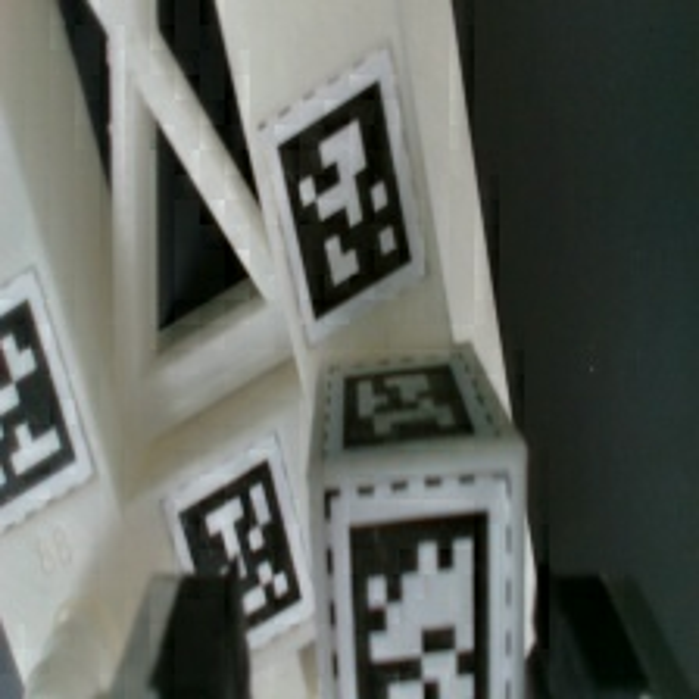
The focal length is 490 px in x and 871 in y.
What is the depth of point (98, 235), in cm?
10.5
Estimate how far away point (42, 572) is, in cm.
10.0
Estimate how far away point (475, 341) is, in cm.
16.8
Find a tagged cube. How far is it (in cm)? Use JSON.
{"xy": [416, 475], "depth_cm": 6.9}
